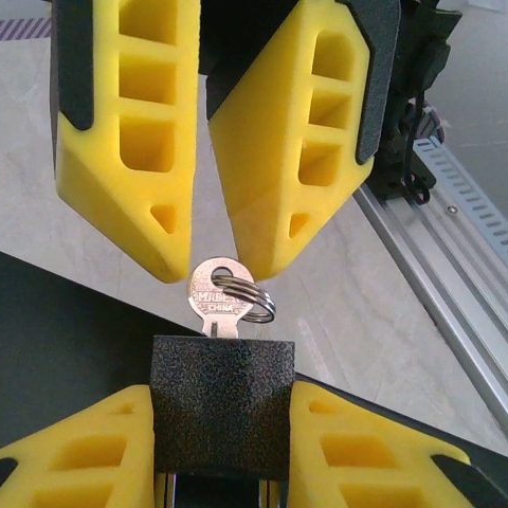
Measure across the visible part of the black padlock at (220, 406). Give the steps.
Physical size ≈ 2.6 cm
Edges: (216, 475), (225, 339)
Size in the image = √((225 − 216)² + (475 − 339)²) = 136 px
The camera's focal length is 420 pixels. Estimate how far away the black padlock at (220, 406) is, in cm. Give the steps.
Depth = focal length × physical size ÷ size in the image = 420 × 2.6 ÷ 136 = 8.0 cm
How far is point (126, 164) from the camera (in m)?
0.091
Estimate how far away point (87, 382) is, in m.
0.114
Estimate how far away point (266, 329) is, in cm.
32.2
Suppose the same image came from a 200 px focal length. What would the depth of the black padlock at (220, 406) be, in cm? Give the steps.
Depth = focal length × physical size ÷ size in the image = 200 × 2.6 ÷ 136 = 3.8 cm
